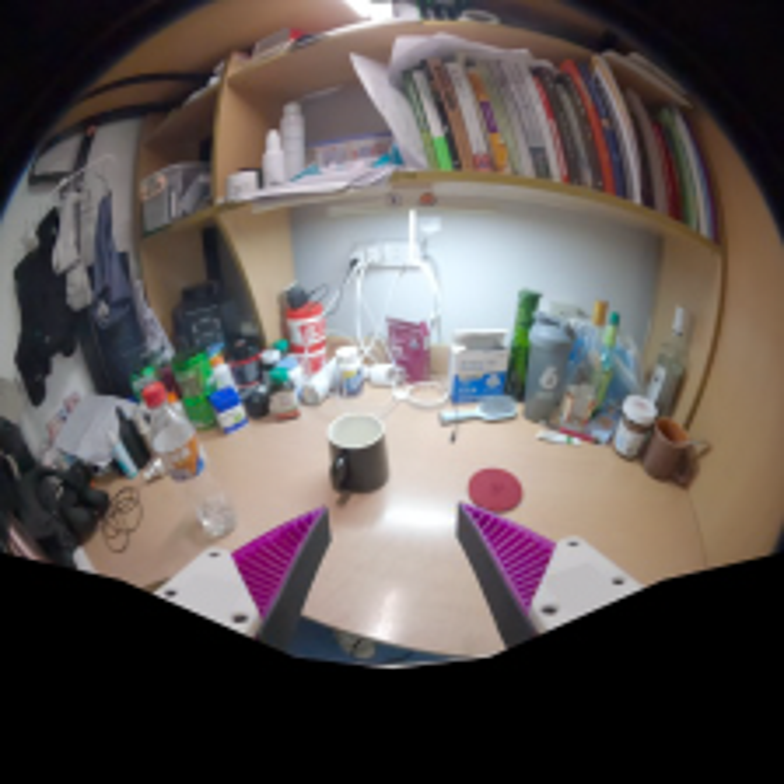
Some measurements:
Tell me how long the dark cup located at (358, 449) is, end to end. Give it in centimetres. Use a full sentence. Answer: Measured end to end, the dark cup located at (358, 449) is approximately 12.2 centimetres.
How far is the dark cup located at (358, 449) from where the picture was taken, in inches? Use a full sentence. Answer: The range from the camera to the dark cup located at (358, 449) is 17.1 inches.
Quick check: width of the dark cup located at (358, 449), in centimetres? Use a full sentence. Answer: The span of the dark cup located at (358, 449) from edge to edge is 8.5 centimetres.
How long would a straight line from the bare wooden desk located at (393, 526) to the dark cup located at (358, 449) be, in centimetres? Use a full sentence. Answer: The actual distance between the bare wooden desk located at (393, 526) and the dark cup located at (358, 449) is close to 12.8 centimetres.
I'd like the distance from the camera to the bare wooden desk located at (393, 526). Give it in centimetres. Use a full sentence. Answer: The camera sees the bare wooden desk located at (393, 526) at a depth of 42.3 centimetres.
